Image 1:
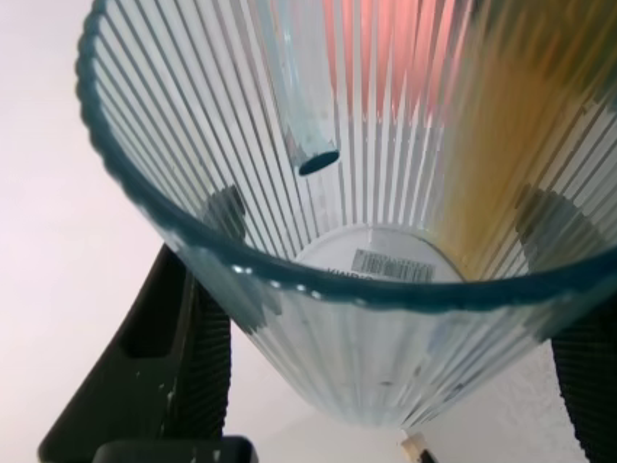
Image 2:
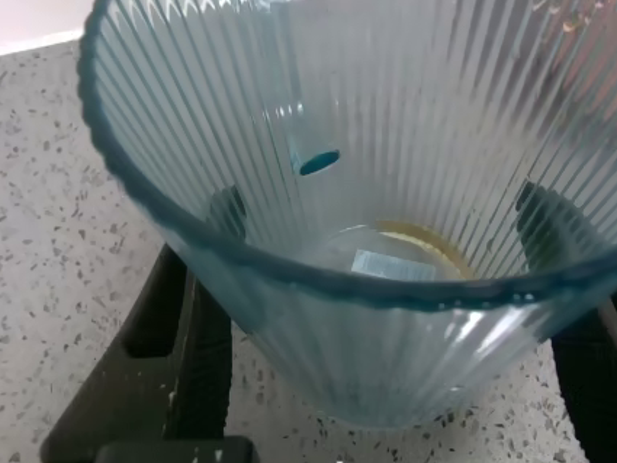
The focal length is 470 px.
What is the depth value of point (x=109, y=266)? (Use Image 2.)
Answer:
Roughly 18.9 centimetres from the viewpoint.
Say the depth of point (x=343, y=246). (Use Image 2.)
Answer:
Point (x=343, y=246) sits about 16.5 centimetres away.
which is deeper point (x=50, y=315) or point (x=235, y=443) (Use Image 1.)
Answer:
That would be point (x=50, y=315).
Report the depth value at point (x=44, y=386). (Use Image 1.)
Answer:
61.3 centimetres.
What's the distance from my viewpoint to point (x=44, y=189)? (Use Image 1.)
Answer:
Point (x=44, y=189) sits about 43.9 centimetres away.
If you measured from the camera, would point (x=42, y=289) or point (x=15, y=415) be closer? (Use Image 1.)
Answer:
Point (x=42, y=289) is closer to the camera.
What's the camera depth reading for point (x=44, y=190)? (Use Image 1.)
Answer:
44.0 centimetres from the camera.
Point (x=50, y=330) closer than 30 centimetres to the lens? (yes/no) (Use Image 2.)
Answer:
Yes.
